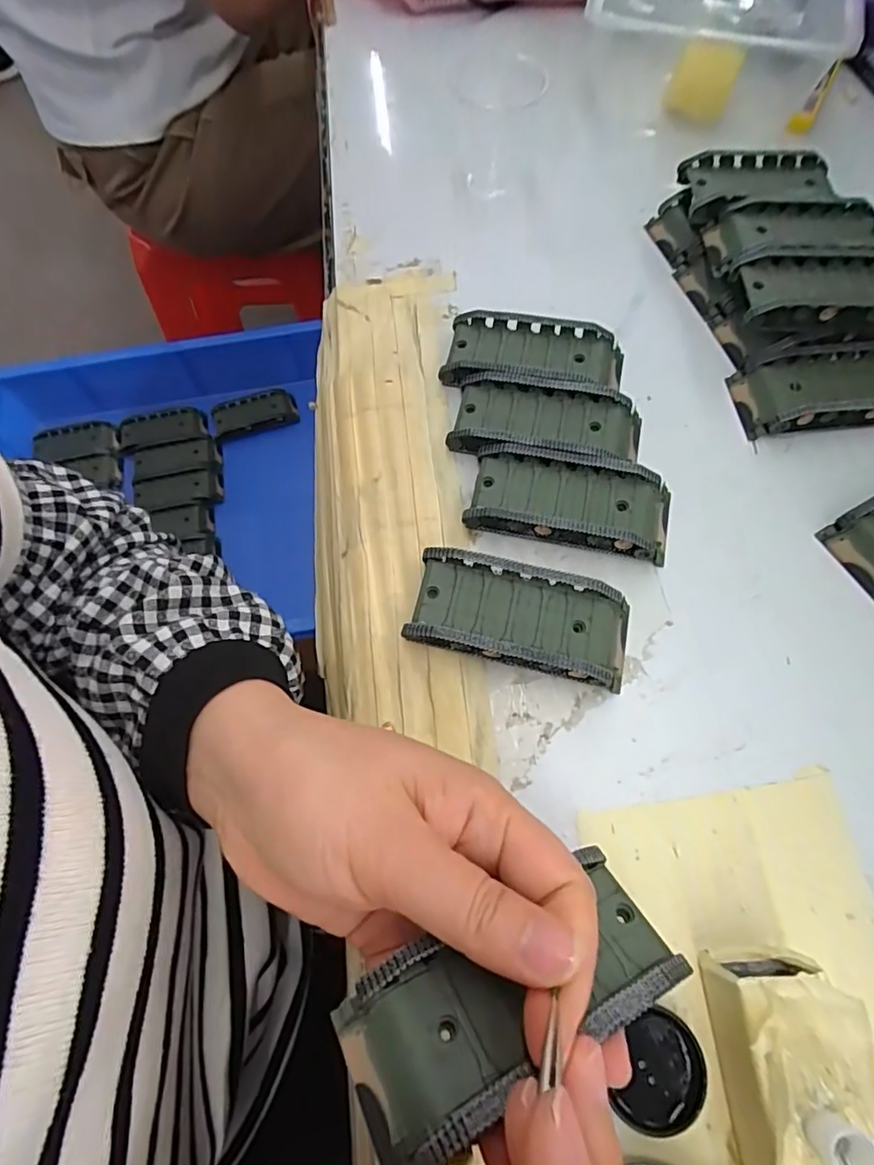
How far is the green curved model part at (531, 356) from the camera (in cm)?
31.3
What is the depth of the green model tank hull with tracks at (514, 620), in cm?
25.2
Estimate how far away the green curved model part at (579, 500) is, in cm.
27.8
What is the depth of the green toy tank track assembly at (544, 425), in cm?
29.6
